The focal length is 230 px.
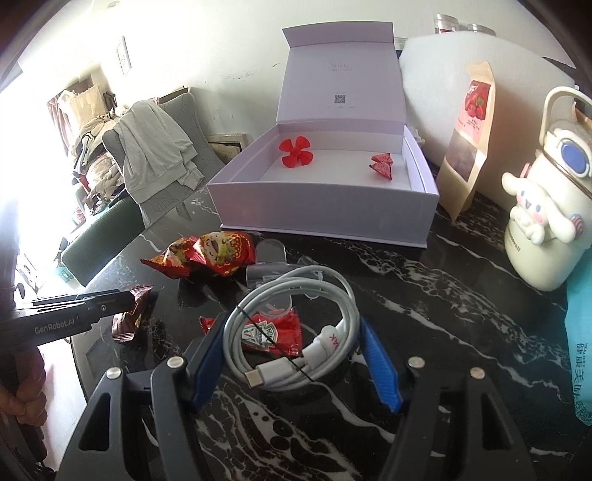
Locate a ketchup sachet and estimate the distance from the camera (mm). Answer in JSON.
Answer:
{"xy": [270, 331], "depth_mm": 156}

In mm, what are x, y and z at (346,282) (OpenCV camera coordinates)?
(33, 17, 141)

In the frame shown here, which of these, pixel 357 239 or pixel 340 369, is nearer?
pixel 340 369

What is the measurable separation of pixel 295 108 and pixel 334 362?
0.391 metres

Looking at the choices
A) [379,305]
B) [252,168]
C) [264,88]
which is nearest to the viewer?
[379,305]

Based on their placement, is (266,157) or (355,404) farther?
(266,157)

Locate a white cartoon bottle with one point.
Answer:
(544, 222)

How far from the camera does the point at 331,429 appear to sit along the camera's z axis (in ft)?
0.353

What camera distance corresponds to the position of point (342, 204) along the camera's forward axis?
18.9cm

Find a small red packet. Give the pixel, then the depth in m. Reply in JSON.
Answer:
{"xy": [383, 164], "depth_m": 0.278}

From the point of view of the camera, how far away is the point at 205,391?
0.070 metres

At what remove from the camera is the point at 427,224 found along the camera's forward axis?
17.5cm

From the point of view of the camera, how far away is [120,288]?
0.215 metres

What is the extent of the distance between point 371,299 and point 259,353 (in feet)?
0.307

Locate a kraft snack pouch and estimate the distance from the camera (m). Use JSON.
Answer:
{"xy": [470, 140], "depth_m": 0.153}

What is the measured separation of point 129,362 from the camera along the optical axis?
0.149 m

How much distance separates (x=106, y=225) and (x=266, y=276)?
96.2cm

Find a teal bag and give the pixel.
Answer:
(581, 351)

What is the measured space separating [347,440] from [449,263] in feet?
0.559

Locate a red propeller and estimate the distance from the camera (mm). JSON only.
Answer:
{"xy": [296, 151], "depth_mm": 324}

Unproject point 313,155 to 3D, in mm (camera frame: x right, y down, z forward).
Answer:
(32, -166, 351)

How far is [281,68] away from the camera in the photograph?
548mm

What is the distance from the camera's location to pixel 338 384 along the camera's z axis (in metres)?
0.128
